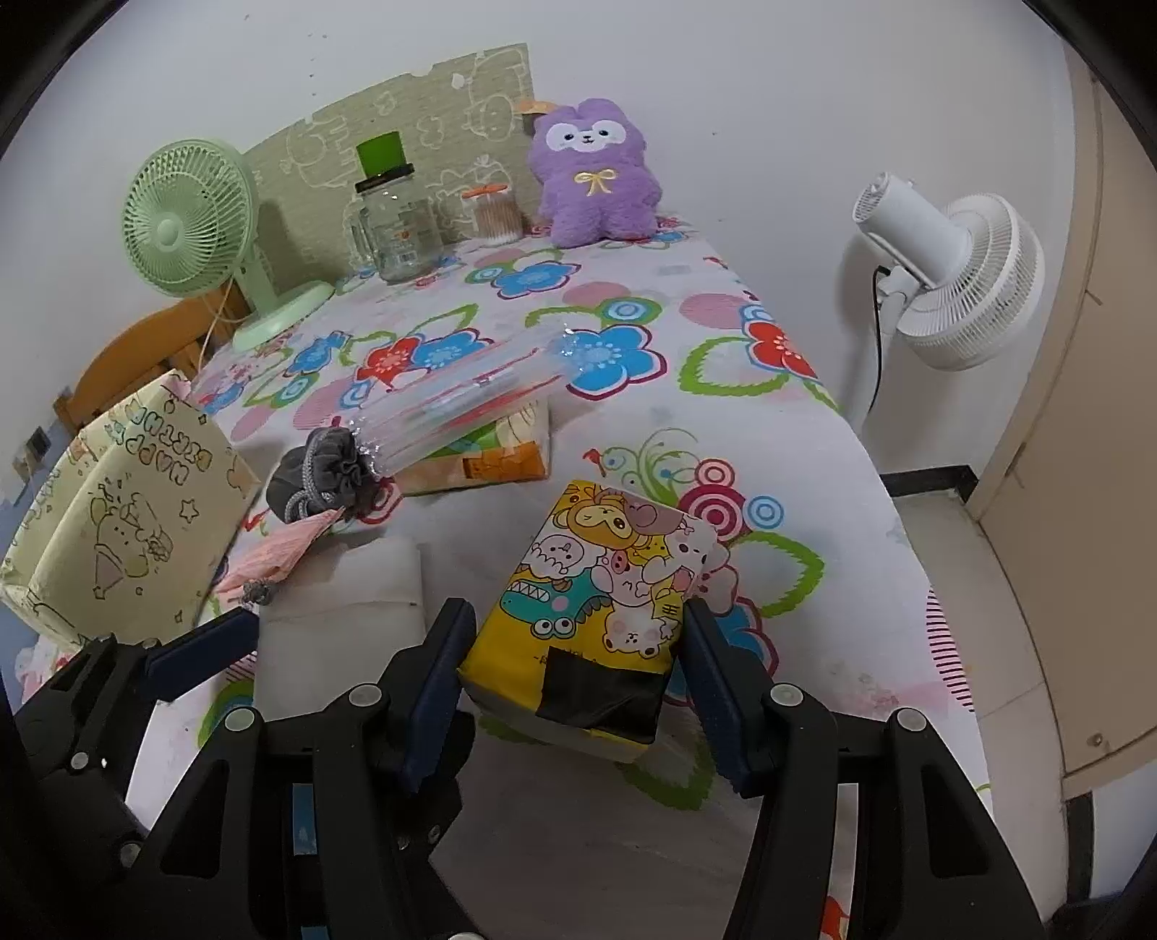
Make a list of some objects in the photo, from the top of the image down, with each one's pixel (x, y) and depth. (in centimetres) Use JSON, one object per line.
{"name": "purple plush toy", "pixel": [588, 159], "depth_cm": 37.9}
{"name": "cotton swab container", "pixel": [497, 215], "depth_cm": 45.8}
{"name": "glass mason jar", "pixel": [399, 226], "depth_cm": 40.7}
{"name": "clear plastic tube", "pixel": [415, 421], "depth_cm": 17.0}

